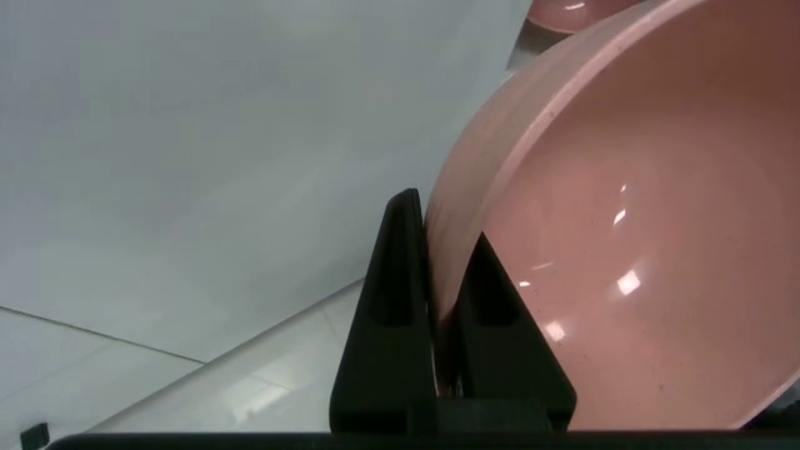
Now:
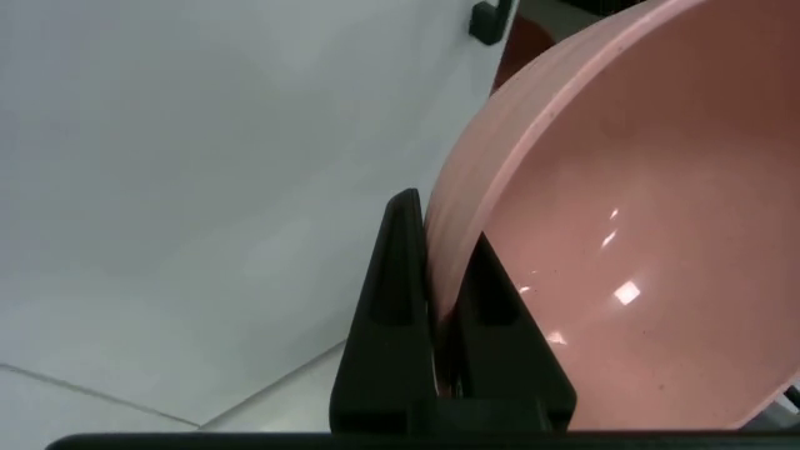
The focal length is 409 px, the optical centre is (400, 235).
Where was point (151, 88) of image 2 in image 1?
out of view
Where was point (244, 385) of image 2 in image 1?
[249, 325]
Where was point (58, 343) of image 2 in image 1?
[39, 281]
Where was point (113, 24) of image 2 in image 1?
out of view
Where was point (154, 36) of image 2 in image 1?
out of view
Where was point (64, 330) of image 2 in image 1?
[44, 268]
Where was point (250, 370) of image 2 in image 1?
[255, 311]
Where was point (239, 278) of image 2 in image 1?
[240, 216]
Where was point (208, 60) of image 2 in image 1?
out of view
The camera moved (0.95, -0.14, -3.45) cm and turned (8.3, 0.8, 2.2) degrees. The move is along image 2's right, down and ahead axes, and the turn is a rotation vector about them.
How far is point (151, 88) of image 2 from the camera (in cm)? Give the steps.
Same point in image 1: out of view, so can't triangulate
Estimated depth ≈ 16.8 cm
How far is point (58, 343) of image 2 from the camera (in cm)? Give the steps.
Same point in image 1: (39, 281)
Lens distortion: small
Without the rotation = (39, 281) rotated by (-8.3, -0.8, -2.2) degrees = (21, 358)
Parallax in x = 21 - 58 = -37 px
Pixels from centre = 21 - 400 = -379 px
Depth = (focal length × move right - pixels from centre × move ahead) / parallax = (409 × 0.95 - (-379) × (-3.45)) / (-37) = (388.55 - 1307.55) / (-37) = -919 / (-37) = 24.8 cm
